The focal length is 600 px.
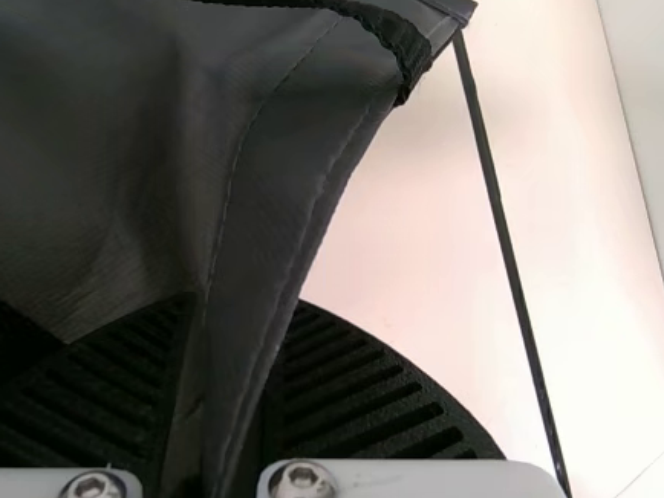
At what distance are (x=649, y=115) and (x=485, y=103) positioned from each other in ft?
0.936

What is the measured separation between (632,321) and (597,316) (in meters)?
0.074

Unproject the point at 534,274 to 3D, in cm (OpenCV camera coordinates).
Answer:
(18.6, 2.4, 57.1)

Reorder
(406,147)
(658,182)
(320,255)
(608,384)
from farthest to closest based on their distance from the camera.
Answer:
(658,182) → (608,384) → (406,147) → (320,255)

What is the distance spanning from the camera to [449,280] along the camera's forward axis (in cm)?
48.9

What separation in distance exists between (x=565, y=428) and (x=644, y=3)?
494 millimetres

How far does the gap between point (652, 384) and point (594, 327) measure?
128 millimetres

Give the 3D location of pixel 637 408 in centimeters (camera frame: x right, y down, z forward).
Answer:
(31.9, 16.9, 65.5)

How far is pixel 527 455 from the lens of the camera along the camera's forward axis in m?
0.519

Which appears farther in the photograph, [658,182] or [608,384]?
[658,182]

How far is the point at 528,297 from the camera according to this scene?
0.558 meters

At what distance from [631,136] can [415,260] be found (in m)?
0.433

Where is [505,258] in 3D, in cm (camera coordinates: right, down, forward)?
(15.2, 0.9, 54.5)

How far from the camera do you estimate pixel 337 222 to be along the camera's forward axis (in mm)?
420

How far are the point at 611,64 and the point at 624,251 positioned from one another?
23.1 centimetres

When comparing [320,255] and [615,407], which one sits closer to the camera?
[320,255]

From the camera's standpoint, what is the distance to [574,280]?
0.616 meters

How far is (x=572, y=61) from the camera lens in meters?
0.689

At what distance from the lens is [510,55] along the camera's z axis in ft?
1.992

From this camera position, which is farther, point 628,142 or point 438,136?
point 628,142

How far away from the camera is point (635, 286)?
69.7cm

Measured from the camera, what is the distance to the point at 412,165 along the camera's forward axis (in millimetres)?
485

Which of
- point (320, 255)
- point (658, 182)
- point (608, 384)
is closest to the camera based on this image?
point (320, 255)
